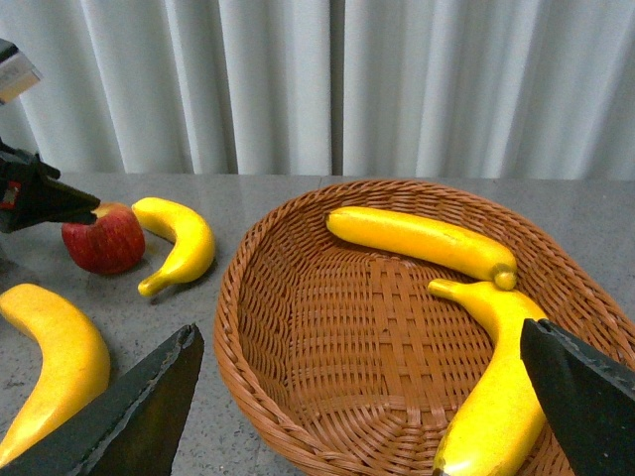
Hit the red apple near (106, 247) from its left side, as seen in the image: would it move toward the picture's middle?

Yes

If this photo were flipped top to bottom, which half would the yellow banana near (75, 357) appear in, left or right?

Left

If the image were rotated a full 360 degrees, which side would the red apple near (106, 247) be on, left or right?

Left

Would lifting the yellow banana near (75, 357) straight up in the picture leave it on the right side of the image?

No

